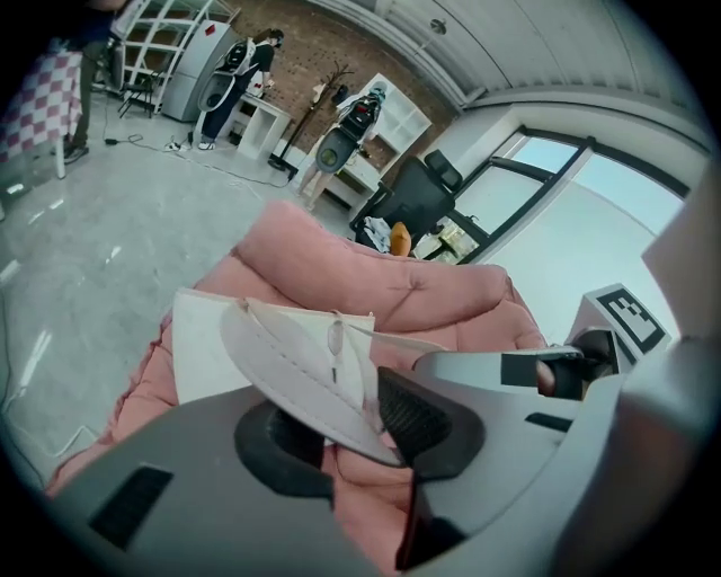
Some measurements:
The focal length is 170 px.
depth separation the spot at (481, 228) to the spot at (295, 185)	0.74 m
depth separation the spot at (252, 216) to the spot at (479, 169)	0.40 m
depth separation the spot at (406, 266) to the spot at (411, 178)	0.70 m
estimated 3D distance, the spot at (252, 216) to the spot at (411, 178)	1.35 m
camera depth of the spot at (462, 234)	1.70 m
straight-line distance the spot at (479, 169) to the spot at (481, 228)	0.96 m
